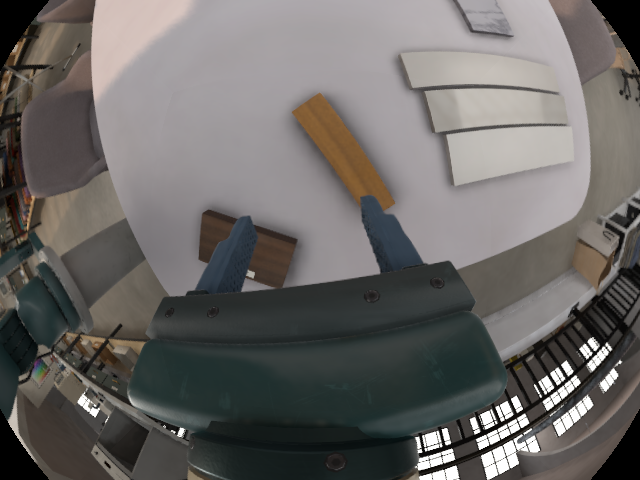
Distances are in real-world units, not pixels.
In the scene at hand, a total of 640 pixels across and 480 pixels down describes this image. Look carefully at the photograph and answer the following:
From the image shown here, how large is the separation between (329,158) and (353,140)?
3.5 cm

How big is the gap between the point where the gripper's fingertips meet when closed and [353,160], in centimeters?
12.2

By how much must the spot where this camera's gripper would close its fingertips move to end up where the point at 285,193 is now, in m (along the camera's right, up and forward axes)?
(-0.035, 0.044, 0.124)

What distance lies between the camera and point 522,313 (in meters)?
1.15

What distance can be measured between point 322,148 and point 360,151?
4.3 cm

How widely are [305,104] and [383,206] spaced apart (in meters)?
0.15

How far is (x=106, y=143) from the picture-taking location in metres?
0.24

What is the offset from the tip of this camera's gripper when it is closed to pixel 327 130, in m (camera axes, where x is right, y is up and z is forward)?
(0.018, 0.107, 0.071)

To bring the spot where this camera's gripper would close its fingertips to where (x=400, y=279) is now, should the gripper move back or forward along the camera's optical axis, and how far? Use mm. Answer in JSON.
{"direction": "back", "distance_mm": 89}

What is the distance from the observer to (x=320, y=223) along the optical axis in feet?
0.95

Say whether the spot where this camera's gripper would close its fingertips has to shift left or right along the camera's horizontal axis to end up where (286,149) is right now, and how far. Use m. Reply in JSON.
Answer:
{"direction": "left", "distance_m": 0.032}

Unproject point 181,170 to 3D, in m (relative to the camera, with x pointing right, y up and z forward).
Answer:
(-0.204, 0.102, 0.265)

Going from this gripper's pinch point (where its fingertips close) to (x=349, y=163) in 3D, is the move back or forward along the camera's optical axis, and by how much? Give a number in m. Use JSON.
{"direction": "forward", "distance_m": 0.086}

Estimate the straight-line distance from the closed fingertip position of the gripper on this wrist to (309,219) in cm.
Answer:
13.7

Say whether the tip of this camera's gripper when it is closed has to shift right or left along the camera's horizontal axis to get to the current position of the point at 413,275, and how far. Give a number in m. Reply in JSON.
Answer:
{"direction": "right", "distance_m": 0.039}

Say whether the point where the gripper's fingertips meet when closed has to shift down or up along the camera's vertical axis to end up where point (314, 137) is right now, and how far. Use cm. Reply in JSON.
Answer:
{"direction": "up", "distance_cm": 9.9}

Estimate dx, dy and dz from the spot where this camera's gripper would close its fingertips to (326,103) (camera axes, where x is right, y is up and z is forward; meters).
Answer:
(0.017, 0.136, 0.058)

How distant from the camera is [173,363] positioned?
0.05m

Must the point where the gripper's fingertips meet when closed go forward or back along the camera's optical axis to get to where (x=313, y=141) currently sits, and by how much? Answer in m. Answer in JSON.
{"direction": "forward", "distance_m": 0.095}

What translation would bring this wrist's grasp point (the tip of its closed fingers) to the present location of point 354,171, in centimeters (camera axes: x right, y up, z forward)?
(4.9, 6.3, 8.9)
